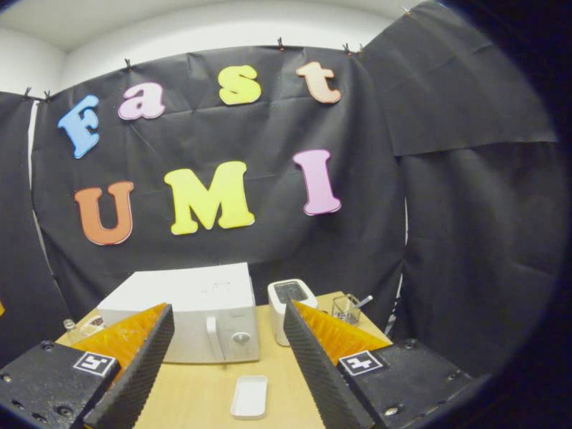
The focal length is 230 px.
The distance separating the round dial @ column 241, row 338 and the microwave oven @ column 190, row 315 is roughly 14.2 cm.
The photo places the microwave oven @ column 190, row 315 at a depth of 44.4 cm.
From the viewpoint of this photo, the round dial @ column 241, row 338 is 47.3 cm away.
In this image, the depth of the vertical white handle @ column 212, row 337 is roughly 43.6 cm.
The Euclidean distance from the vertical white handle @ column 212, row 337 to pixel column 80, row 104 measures 123.0 cm.
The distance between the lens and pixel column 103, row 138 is 72.1 cm.
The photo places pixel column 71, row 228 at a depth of 64.3 cm.
